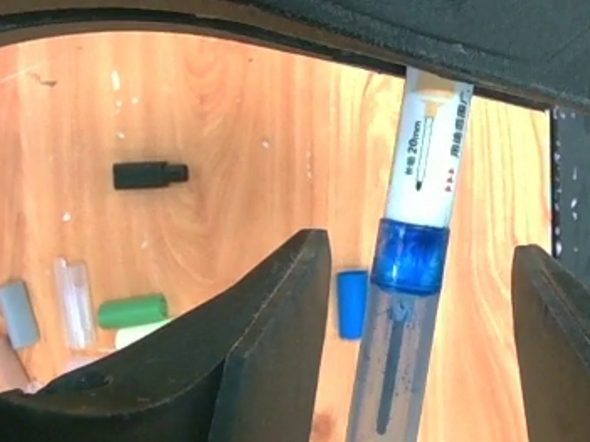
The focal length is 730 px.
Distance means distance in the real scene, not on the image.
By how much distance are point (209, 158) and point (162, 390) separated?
0.960ft

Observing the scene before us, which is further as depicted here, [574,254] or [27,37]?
[574,254]

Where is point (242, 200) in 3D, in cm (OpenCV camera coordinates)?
(-2.4, -1.0, 36.3)

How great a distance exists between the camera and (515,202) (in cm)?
34.5

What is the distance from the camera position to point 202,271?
1.211 ft

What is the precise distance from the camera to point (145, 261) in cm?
37.3

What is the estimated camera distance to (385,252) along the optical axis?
0.11m

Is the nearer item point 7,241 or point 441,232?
point 441,232

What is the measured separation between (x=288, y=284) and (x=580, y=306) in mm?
44

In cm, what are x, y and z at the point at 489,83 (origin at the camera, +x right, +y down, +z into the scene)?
(3.0, -2.1, 10.7)

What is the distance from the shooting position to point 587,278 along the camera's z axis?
344mm

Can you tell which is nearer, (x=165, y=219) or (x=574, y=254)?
(x=574, y=254)

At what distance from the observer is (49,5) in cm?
9.6

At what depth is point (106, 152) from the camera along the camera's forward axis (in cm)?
37.0

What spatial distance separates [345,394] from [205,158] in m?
0.13

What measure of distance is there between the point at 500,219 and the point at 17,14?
27.9 cm

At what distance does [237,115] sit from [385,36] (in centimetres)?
26.6

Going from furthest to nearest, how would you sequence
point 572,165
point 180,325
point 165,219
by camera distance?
1. point 165,219
2. point 572,165
3. point 180,325

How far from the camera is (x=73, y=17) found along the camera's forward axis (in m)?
0.11

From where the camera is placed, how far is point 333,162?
35.6cm

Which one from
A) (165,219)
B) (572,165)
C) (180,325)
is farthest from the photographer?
(165,219)

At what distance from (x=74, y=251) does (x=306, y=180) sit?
0.386 feet

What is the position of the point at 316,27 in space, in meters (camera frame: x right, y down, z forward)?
(0.003, -0.026, 0.097)
